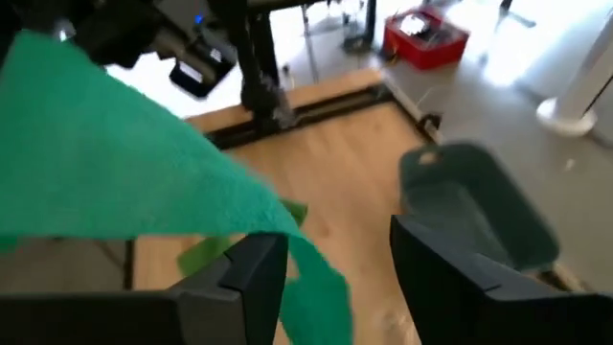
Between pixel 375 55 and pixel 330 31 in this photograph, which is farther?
pixel 330 31

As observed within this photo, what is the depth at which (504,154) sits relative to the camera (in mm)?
1741

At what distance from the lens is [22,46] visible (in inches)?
5.84

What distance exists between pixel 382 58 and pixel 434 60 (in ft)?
1.287

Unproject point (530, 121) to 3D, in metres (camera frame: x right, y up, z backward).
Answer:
(1.347, 0.326, -1.895)

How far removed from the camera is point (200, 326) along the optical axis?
0.043 metres

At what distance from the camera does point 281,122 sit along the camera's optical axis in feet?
2.765

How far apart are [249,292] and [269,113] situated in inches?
31.00

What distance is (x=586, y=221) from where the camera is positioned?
4.730 ft

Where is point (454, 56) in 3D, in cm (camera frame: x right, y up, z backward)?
(108.6, 90.0, -234.6)

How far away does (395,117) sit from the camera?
86.1 cm

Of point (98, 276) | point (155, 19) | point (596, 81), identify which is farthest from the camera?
point (596, 81)

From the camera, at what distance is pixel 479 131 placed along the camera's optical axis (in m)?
1.869

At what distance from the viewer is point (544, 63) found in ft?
7.407

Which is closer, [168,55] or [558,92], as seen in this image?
[168,55]

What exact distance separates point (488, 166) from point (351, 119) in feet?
1.264

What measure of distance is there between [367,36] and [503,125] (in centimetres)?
131.3

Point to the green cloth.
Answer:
(144,164)
